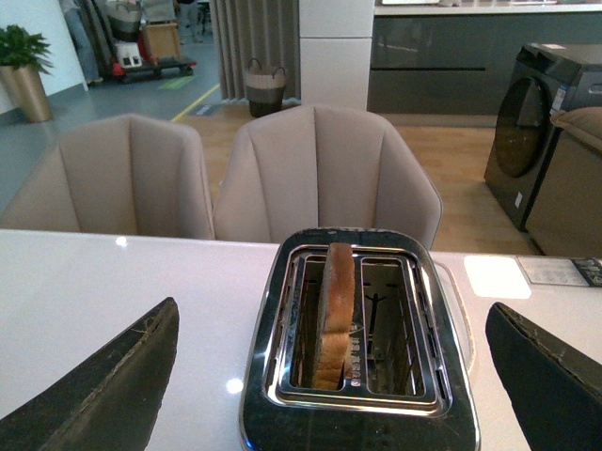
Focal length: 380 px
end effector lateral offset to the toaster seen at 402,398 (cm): 5.7 right
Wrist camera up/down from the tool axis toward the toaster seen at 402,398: down
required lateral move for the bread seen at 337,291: right
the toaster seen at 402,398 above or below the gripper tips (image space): below
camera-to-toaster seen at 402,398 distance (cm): 24.0
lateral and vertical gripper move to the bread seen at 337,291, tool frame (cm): 1.8 right, 10.3 down
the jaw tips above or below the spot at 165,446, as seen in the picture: above
